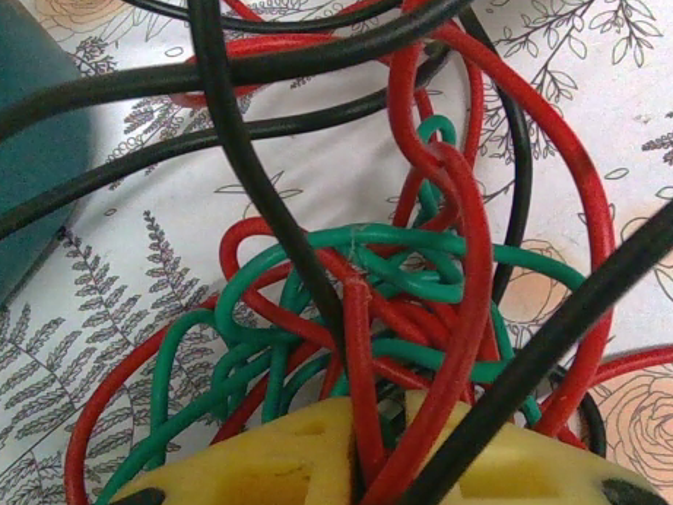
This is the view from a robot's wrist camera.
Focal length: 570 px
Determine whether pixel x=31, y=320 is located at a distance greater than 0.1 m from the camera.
Yes.
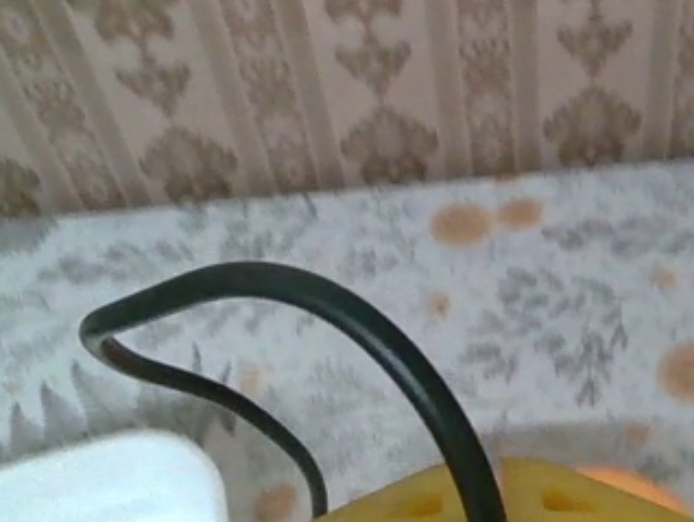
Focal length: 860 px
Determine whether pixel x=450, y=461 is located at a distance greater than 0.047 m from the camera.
Yes.
